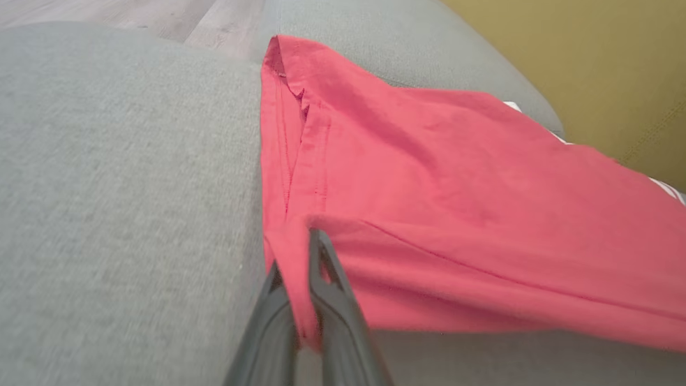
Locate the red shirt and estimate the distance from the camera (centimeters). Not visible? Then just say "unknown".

451,181, 22 centimeters

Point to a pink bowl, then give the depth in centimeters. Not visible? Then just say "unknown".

unknown

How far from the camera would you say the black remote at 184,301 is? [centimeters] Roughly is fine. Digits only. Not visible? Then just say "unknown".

unknown

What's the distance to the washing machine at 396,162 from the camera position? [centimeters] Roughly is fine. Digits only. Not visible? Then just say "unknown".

unknown

